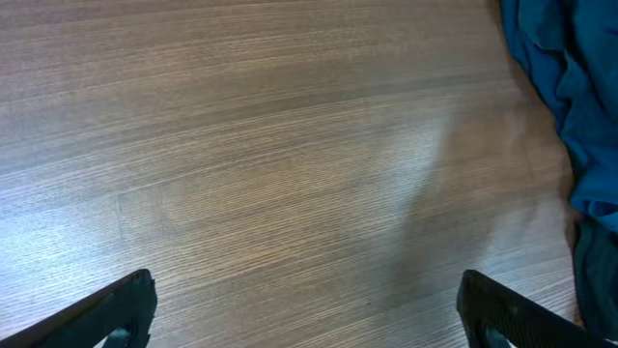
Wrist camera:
Please tell me the depth of the spot at (99,272) as seen from the camera. [inches] Return JSON.
Answer:
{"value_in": 10.8}
Please tell me the depth of the spot at (334,148) as seen from the camera. [inches] Return JSON.
Answer:
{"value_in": 13.7}
Please tell me the depth of the spot at (90,219) as seen from the camera. [inches] Return JSON.
Answer:
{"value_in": 11.1}
Please tell me the depth of the spot at (363,183) as seen from the camera. [inches] Return JSON.
Answer:
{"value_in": 13.6}
Please tell me the depth of the spot at (277,96) as seen from the camera. [inches] Return JSON.
Answer:
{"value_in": 13.6}
Please tell me the depth of the spot at (477,319) as seen from the camera. [inches] Return JSON.
Answer:
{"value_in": 3.4}
